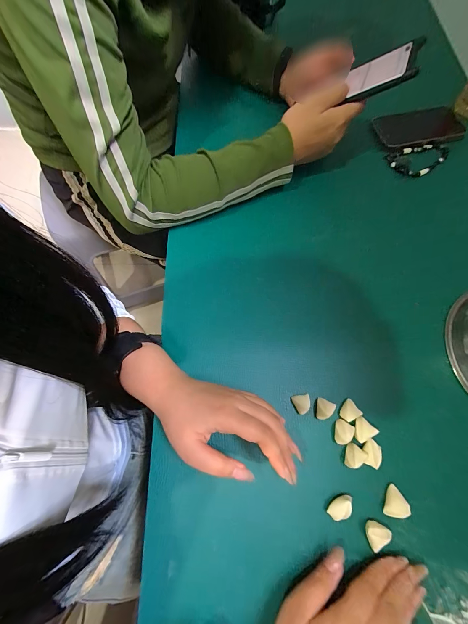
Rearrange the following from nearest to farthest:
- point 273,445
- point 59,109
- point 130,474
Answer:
point 273,445, point 59,109, point 130,474

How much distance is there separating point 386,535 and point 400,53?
58.0 cm

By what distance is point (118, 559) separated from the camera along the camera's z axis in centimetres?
35.1

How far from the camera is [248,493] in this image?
11.26 inches

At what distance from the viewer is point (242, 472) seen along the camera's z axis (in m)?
0.248

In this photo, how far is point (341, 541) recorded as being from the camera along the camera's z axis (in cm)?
26.8

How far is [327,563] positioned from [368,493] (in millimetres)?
82

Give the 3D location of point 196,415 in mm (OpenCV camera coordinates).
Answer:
(-36, 101, 248)

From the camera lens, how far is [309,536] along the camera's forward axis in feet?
0.885

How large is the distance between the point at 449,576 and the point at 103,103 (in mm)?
622

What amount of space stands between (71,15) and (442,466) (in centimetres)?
60.7

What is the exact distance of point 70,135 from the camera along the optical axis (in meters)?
0.311

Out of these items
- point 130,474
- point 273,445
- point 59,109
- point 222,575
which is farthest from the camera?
point 130,474

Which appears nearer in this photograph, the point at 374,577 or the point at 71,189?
the point at 374,577

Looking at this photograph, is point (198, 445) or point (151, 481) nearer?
point (198, 445)

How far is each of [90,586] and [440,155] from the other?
85.3 cm

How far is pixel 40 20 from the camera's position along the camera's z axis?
242 mm

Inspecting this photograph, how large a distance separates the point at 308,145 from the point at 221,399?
36.8 centimetres

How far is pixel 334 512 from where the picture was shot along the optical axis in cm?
27.1

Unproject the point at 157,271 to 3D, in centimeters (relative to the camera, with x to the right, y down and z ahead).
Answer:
(-35.4, -18.6, 118.8)

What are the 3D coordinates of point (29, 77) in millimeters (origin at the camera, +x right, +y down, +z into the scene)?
(-222, -254, 285)

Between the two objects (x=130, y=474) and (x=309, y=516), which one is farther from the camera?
(x=130, y=474)

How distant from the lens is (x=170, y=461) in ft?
0.952
